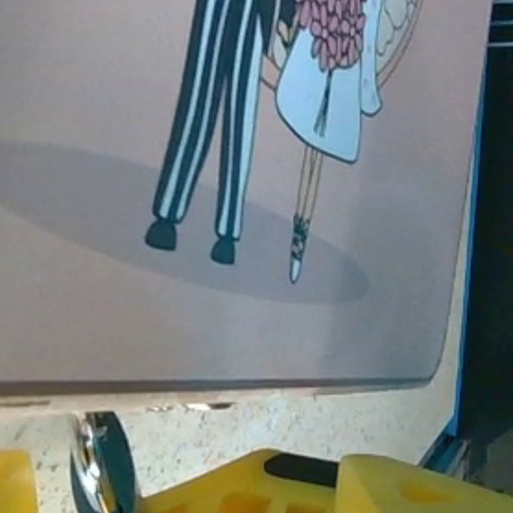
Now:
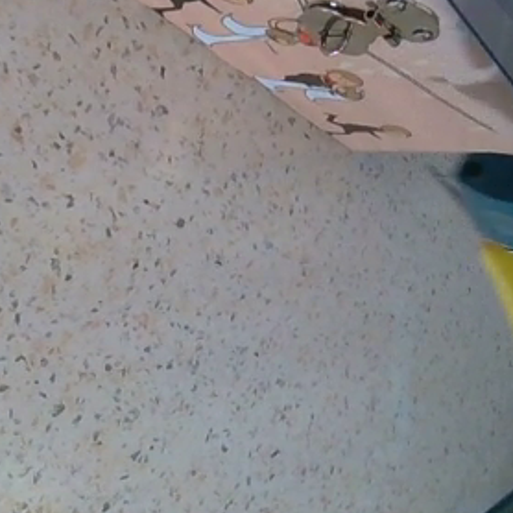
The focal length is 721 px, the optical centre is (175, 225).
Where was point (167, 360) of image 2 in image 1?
out of view
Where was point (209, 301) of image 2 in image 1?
out of view
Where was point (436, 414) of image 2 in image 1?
hidden
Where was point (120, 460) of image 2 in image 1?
out of view
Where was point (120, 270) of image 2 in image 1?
out of view
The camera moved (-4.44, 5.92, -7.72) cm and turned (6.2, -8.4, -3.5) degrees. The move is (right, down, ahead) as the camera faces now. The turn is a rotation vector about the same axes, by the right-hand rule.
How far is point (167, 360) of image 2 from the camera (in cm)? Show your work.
Match in image 1: out of view, so can't triangulate
Estimated depth ≈ 23.4 cm
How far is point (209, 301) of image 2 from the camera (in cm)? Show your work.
Match in image 1: out of view, so can't triangulate
Estimated depth ≈ 24.8 cm
